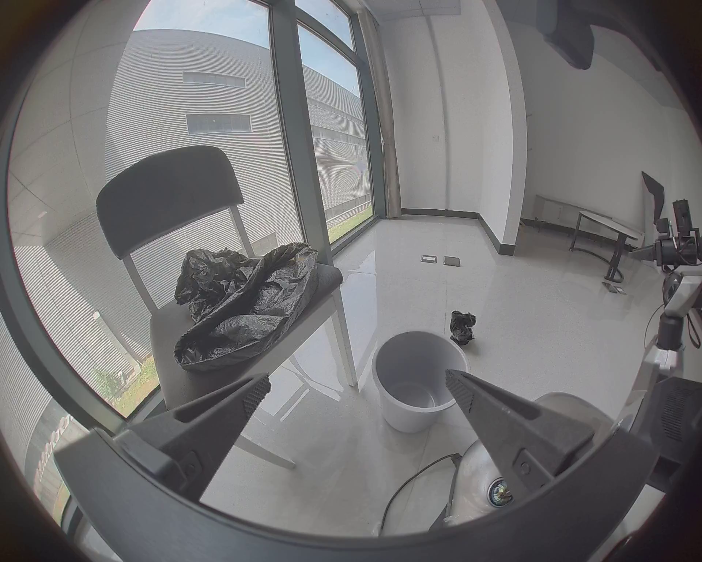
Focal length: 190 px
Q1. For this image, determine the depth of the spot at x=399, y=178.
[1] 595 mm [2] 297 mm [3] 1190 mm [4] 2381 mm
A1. 4

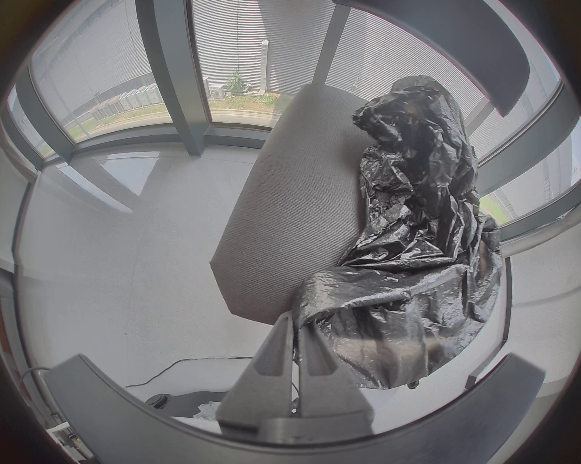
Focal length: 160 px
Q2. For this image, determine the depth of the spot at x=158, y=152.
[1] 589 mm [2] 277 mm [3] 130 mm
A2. 1

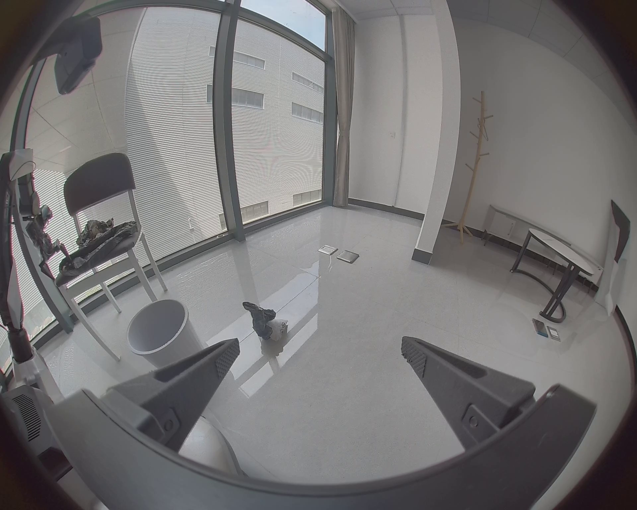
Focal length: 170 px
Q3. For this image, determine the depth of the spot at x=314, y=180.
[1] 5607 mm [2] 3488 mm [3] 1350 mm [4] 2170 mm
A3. 4

